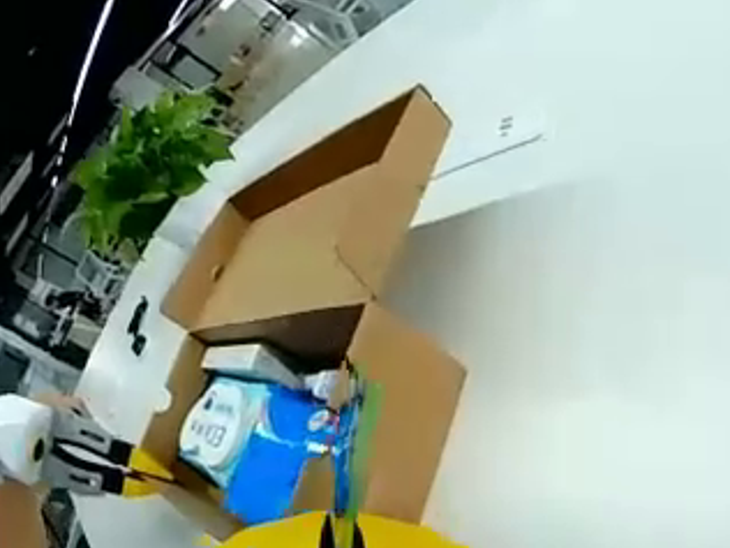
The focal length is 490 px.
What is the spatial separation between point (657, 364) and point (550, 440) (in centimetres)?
6.1

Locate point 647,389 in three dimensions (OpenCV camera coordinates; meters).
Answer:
(0.127, 0.049, 0.186)

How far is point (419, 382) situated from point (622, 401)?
10.2cm

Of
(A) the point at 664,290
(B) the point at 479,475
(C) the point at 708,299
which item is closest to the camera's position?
(C) the point at 708,299

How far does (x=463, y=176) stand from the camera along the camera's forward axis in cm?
38.7

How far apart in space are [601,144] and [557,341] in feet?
0.45

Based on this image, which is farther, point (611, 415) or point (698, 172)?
point (698, 172)

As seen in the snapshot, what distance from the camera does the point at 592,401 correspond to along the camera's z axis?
204mm

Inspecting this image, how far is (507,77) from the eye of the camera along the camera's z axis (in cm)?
41.7

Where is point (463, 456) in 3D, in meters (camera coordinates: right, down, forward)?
(0.053, 0.095, 0.240)

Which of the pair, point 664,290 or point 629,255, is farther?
point 629,255

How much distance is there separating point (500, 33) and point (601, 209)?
310 millimetres

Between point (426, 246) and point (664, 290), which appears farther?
point (426, 246)

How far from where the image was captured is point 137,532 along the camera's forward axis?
46.9cm

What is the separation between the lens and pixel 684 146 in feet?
0.76

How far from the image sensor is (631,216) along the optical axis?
24.1cm

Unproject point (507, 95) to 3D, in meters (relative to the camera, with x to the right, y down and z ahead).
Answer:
(0.128, -0.157, 0.400)

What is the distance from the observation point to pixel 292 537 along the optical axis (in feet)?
0.29

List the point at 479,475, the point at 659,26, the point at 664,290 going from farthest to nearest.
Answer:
the point at 659,26 → the point at 479,475 → the point at 664,290

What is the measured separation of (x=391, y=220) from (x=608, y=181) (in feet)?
0.45

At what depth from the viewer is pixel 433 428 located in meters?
0.25

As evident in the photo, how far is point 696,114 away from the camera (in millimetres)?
232

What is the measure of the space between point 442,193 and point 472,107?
10.6 cm
